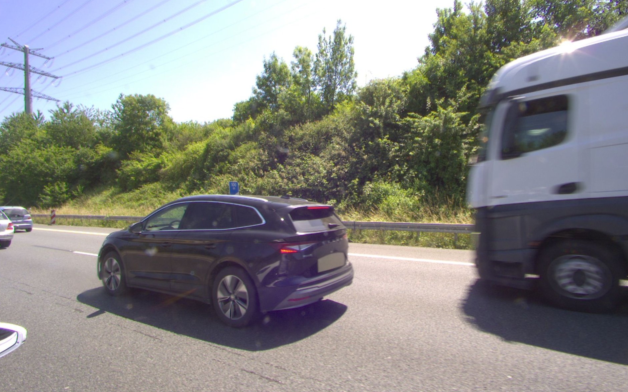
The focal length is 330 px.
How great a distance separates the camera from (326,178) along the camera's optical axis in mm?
17744

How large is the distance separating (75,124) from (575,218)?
5297 cm

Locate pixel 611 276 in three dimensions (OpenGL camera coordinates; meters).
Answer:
(3.90, -1.01, -4.24)

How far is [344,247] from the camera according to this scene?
4.22m

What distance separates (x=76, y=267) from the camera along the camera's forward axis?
797 cm

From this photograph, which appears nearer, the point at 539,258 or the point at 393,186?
the point at 539,258

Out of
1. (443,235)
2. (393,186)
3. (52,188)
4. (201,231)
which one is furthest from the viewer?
(52,188)

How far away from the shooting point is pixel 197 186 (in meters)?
25.9

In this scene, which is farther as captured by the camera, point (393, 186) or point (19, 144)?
point (19, 144)

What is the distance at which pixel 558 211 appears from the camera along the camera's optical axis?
179 inches

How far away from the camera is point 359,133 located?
63.5 feet

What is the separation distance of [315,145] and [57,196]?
3258 cm

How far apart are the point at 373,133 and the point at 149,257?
16054 mm

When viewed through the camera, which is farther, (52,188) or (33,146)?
(33,146)

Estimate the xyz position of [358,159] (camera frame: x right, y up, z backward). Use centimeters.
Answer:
(248, 193, -1807)

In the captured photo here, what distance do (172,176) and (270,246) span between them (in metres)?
27.9

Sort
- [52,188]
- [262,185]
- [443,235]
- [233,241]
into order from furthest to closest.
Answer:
[52,188], [262,185], [443,235], [233,241]

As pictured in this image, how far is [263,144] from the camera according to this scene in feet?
79.1

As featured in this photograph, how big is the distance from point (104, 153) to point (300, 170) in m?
31.0

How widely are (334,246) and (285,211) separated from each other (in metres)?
0.75

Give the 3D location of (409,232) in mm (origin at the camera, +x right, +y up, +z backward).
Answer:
(3705, -1359, -12622)

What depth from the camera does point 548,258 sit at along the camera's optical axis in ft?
14.9

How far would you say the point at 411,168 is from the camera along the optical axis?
16.5m
